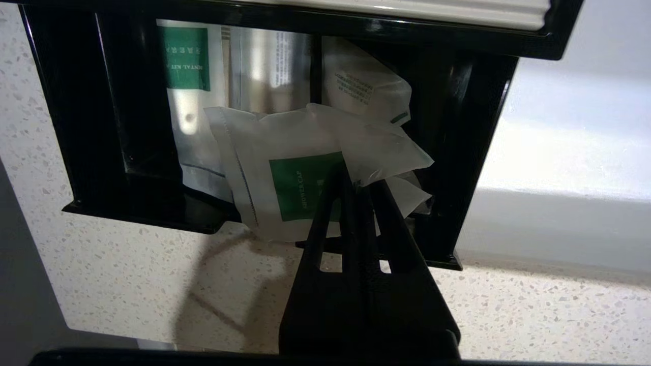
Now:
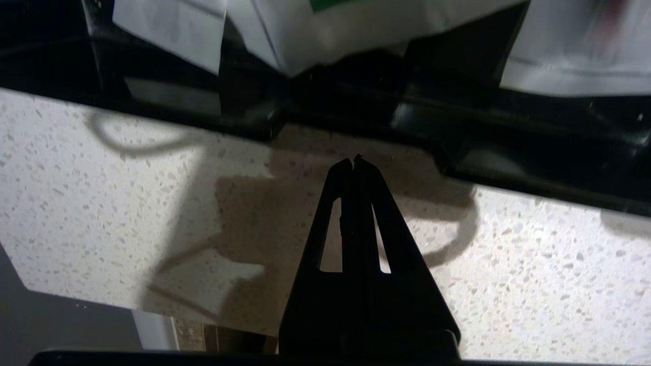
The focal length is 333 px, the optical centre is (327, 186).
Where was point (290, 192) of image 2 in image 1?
[247, 249]
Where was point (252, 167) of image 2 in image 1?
[222, 234]
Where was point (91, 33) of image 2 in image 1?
[127, 171]
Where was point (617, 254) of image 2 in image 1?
[462, 278]
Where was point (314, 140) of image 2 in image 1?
hidden
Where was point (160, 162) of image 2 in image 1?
[164, 234]
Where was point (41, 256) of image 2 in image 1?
[82, 302]
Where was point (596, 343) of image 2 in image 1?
[475, 344]
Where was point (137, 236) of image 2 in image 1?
[149, 284]
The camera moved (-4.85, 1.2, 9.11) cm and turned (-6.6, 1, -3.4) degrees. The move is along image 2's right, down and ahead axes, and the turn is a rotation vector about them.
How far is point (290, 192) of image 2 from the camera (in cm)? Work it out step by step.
In image 1: (247, 249)
Lens distortion: small
With the camera's turn undone = (247, 249) rotated by (6.6, -1, 3.4) degrees = (240, 205)
Parallax in x = 240 - 290 = -50 px
Pixels from centre = 240 - 327 = -87 px
Depth = (focal length * move right - pixels from centre * move ahead) / parallax = (333 * (-4.85) - (-87) * 9.11) / (-50) = (-1615.05 - (-792.57)) / (-50) = -822.48 / (-50) = 16.4 cm
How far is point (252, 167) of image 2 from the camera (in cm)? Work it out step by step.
In image 1: (222, 234)
Lens distortion: small
With the camera's turn undone = (222, 234) rotated by (6.6, -1, 3.4) degrees = (215, 189)
Parallax in x = 215 - 252 = -37 px
Pixels from centre = 215 - 327 = -112 px
Depth = (focal length * move right - pixels from centre * move ahead) / parallax = (333 * (-4.85) - (-112) * 9.11) / (-37) = (-1615.05 - (-1020.32)) / (-37) = -594.73 / (-37) = 16.1 cm
